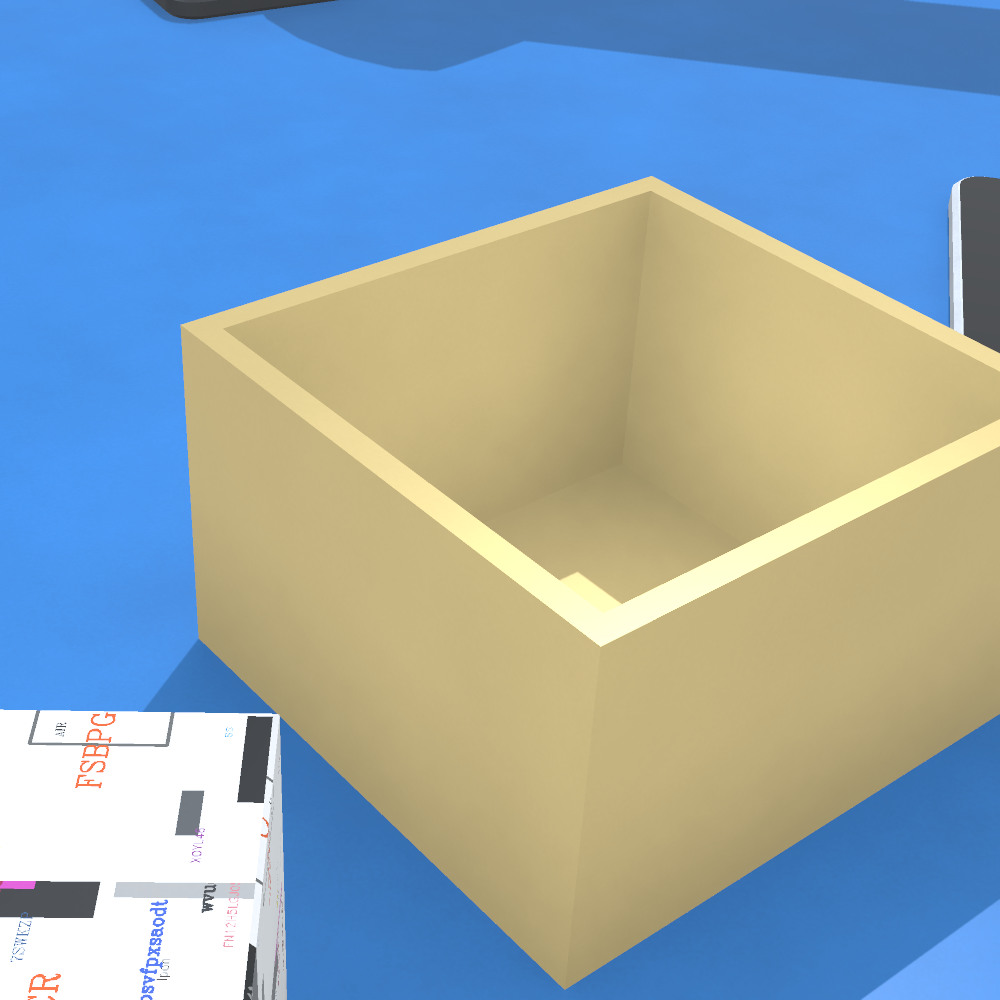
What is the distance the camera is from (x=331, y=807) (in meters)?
0.310

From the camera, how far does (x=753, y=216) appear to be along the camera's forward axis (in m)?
0.515

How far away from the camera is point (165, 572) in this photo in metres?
0.363

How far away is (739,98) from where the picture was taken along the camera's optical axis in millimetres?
589

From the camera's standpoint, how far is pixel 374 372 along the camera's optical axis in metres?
0.336

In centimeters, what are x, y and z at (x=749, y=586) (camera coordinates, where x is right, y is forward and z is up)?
(3.6, 25.8, -1.2)

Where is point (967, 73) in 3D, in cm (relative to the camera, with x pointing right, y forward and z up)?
(16.1, 61.9, 14.7)

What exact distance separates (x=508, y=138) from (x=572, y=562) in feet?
0.733

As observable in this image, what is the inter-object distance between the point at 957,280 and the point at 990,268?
12 mm

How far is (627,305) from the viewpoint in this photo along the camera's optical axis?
37.4 centimetres

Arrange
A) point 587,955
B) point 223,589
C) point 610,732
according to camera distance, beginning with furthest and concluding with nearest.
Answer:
point 223,589
point 587,955
point 610,732

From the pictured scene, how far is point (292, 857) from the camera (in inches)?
11.81

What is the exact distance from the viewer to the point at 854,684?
295mm

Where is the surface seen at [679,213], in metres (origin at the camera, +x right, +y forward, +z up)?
(0.036, 0.358, 0.057)

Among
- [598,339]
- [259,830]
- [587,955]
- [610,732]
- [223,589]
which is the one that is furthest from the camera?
[598,339]

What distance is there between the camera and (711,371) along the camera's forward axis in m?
0.366

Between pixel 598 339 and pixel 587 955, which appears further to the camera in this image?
pixel 598 339

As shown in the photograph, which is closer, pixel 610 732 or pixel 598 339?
pixel 610 732

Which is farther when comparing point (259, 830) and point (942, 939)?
point (942, 939)

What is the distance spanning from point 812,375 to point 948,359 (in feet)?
0.110

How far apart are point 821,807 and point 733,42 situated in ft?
1.278

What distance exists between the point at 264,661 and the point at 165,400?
11.1 centimetres
